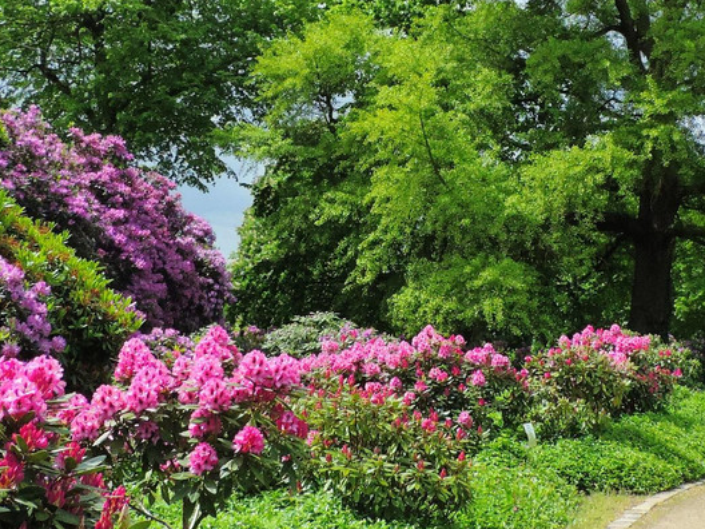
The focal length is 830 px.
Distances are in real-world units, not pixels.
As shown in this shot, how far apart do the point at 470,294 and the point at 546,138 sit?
383 centimetres

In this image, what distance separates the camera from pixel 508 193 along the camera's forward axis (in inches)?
545

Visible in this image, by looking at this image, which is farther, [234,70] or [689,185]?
[234,70]

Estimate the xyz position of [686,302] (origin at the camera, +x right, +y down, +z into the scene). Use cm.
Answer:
(836, 95, 2022)

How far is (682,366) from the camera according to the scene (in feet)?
36.9

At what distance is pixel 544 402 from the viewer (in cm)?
847

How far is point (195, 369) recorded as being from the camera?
159 inches

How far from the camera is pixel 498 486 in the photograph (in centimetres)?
669

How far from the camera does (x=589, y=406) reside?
8.66 m

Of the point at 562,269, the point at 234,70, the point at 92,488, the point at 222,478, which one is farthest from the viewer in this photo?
the point at 234,70

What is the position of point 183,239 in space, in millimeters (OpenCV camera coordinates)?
(-2360, -376, 11986)

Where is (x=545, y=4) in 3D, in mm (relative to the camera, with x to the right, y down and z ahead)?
(3935, -5293, 16216)

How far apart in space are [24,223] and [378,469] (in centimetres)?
385

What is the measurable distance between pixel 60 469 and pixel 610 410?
7373 mm

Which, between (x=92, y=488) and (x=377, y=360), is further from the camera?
(x=377, y=360)

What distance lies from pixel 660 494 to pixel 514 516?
2.19 metres

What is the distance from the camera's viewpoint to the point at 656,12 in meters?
15.0

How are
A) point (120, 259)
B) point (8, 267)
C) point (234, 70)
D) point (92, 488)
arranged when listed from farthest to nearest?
point (234, 70), point (120, 259), point (8, 267), point (92, 488)

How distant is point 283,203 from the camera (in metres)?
16.9

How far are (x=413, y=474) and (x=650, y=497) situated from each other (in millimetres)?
3059

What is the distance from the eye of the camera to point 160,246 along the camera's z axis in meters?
11.3

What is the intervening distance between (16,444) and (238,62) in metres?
20.1
